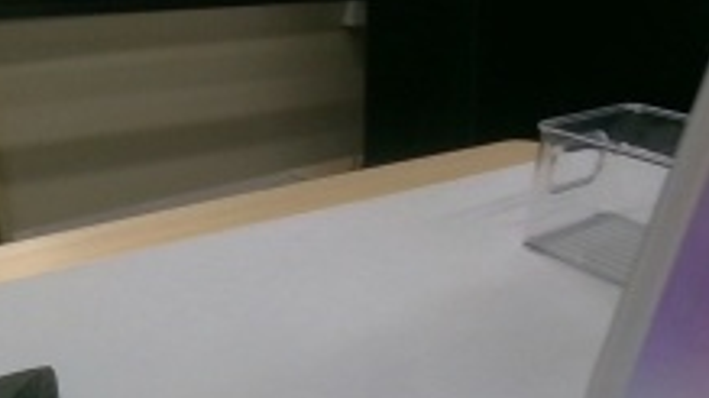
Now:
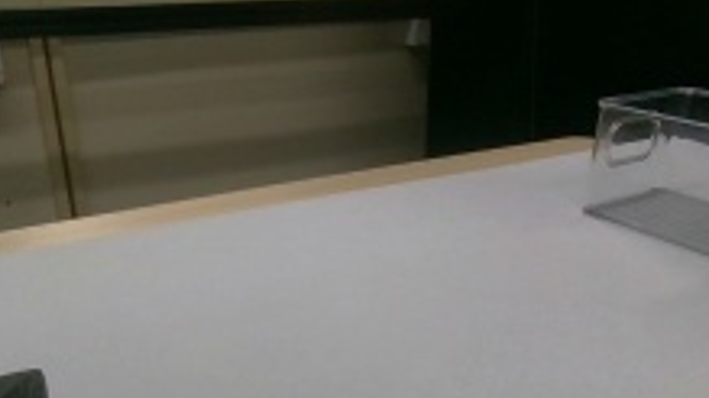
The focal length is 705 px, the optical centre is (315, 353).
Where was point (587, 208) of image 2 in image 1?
[528, 241]
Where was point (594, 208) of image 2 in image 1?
[535, 241]
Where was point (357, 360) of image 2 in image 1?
out of view
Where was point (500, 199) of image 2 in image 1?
[432, 225]
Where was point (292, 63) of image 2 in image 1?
[223, 45]
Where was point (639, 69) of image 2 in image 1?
[579, 59]
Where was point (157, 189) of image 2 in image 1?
[81, 180]
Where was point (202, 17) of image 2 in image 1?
out of view
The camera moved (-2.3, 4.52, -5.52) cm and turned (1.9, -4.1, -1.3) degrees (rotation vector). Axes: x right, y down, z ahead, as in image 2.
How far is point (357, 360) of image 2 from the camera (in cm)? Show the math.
Same point in image 1: out of view, so can't triangulate
Estimated depth: about 31.0 cm
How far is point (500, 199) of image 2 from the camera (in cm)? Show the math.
Same point in image 1: (432, 225)
Lens distortion: small
With the camera's turn undone = (432, 225) rotated by (-1.9, 4.1, 1.3) degrees = (486, 251)
Shift in y = 251 - 199 = 52 px
Pixels from centre = 251 - 353 = -102 px
Depth = (focal length * move down - pixels from centre * move ahead) / shift = (705 * 4.52 - (-102) * (-5.52)) / 52 = (3186.6 - 563.04) / 52 = 2623.56 / 52 = 50.5 cm
